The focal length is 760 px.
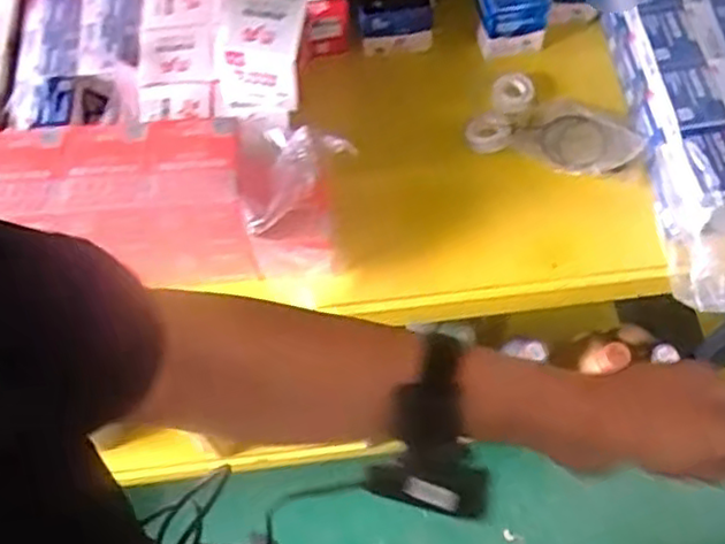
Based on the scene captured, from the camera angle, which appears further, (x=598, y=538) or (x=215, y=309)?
(x=598, y=538)

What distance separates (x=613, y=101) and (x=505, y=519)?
33.13 inches

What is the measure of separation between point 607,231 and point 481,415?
471 mm

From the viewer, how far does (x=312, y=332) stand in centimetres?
41.4

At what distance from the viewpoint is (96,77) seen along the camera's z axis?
85.3 centimetres

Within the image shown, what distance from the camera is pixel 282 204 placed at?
0.690 meters

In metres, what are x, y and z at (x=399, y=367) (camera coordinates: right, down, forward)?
(0.020, 0.051, 0.403)

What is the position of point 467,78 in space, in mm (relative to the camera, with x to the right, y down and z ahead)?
(124, -227, 932)

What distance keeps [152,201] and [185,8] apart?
0.305 metres

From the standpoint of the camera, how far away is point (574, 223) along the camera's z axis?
830 mm

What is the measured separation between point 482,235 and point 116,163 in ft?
1.288

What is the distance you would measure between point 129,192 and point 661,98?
21.50 inches

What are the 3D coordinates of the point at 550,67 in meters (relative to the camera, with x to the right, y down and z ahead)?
(0.221, -0.240, 0.931)

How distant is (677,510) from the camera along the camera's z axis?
1.443m

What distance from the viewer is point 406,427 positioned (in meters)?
0.410

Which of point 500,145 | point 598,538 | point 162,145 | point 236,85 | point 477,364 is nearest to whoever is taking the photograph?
point 477,364

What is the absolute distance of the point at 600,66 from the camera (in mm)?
978

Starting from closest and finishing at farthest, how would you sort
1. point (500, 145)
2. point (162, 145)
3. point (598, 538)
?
point (162, 145), point (500, 145), point (598, 538)

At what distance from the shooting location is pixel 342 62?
0.962m

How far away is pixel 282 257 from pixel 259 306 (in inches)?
12.69

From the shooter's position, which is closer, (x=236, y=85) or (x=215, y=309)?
(x=215, y=309)

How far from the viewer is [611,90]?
99.8 centimetres

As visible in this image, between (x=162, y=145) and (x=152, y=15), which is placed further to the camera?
(x=152, y=15)
